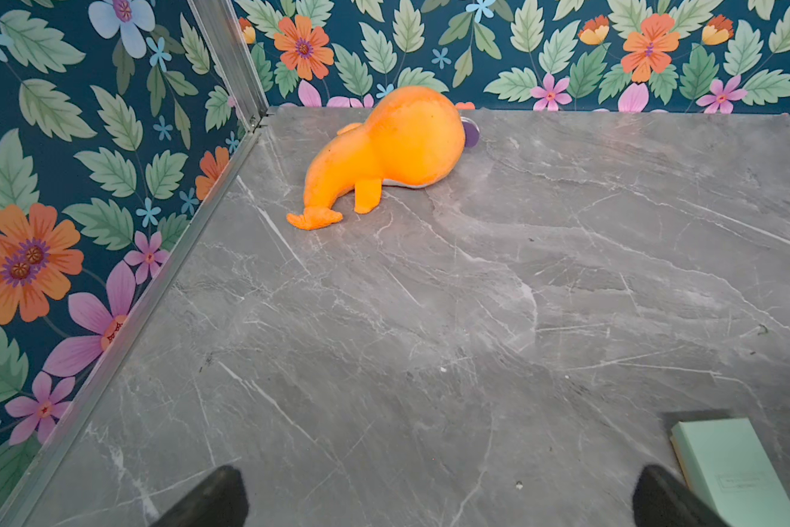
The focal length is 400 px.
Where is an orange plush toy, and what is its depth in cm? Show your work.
Pixel: (403, 149)
Endpoints: (294, 226), (454, 107)
Size in the image = √((454 - 294)² + (226 - 107)²) = 199 px
True size ≈ 22.0 cm
Distance from the camera = focal length × true size / size in the image = 400 × 22.0 / 199 = 44.2 cm
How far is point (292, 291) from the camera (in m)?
0.414
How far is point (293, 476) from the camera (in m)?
0.307
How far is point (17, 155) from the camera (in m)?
0.352
